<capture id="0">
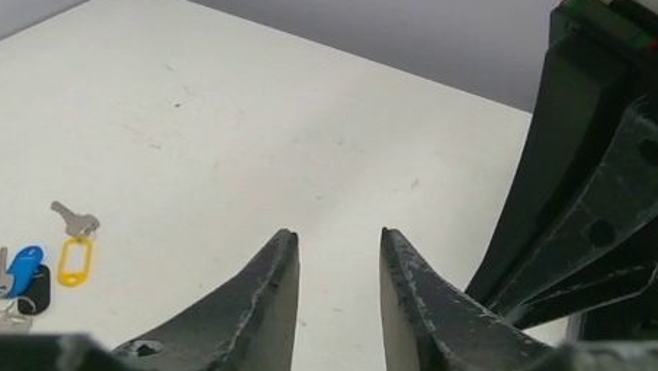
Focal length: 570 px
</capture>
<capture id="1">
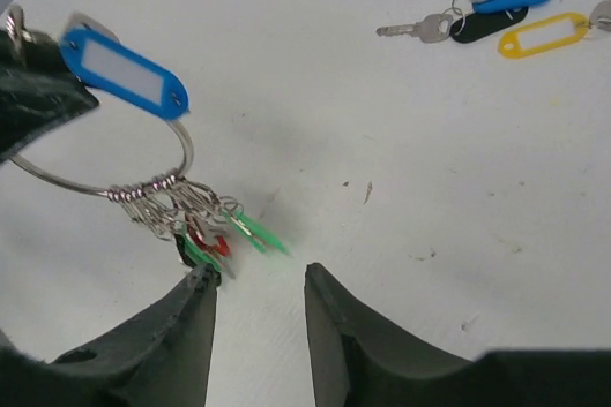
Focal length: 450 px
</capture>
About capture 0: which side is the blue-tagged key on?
left

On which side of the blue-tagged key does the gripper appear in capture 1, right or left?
right

